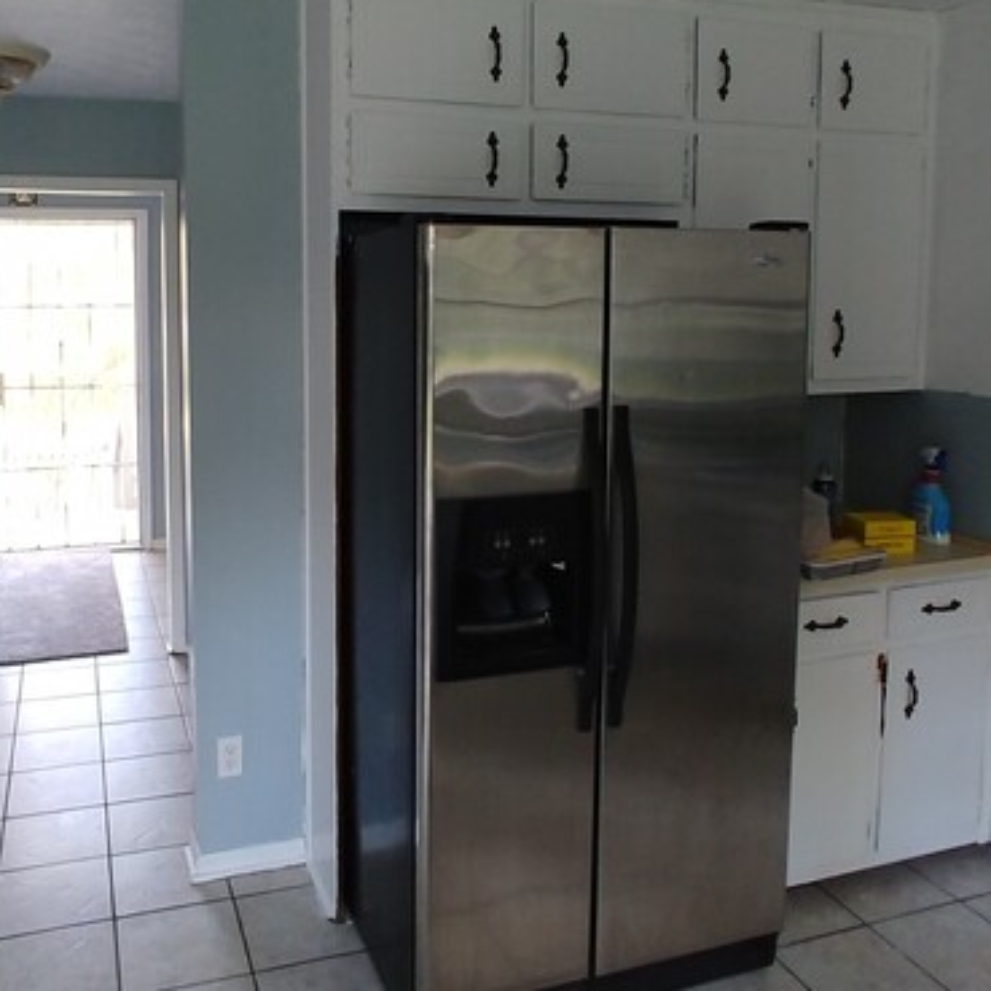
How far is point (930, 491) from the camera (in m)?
2.85
